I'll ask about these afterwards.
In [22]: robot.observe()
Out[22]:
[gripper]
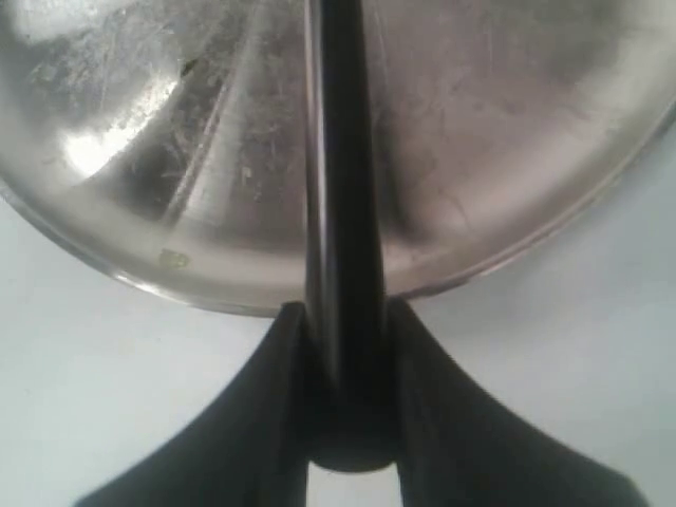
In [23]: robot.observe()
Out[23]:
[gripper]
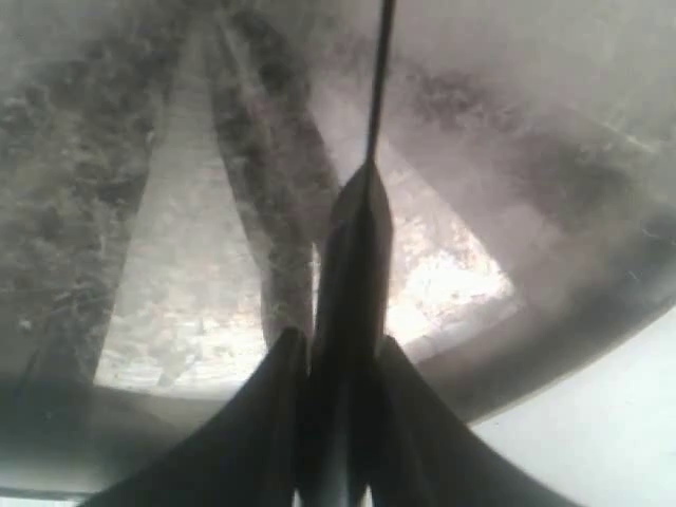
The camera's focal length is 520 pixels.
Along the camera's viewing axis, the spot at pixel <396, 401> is 8.2 cm out.
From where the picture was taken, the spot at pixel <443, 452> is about 6.9 cm away.
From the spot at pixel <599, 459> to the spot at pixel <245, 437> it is 19.9 cm.
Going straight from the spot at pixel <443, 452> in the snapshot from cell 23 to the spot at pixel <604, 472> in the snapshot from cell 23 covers 19.7 cm.
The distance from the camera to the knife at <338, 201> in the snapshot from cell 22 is 11.6 cm.
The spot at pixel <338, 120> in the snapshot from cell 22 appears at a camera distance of 12.2 cm.
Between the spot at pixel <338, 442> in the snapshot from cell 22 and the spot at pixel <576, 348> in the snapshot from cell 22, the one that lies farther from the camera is the spot at pixel <576, 348> in the snapshot from cell 22.
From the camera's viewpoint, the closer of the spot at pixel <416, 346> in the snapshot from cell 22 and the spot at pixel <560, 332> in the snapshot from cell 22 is the spot at pixel <416, 346> in the snapshot from cell 22.
